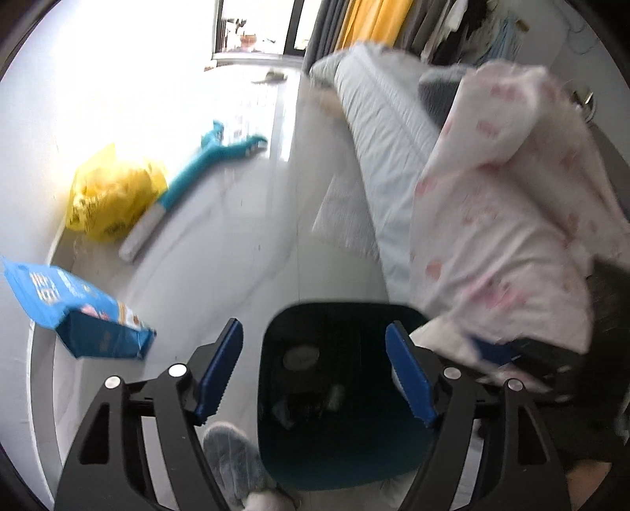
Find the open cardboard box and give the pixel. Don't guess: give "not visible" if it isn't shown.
not visible
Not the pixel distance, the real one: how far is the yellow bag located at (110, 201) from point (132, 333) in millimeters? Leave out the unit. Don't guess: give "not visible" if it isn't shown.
333
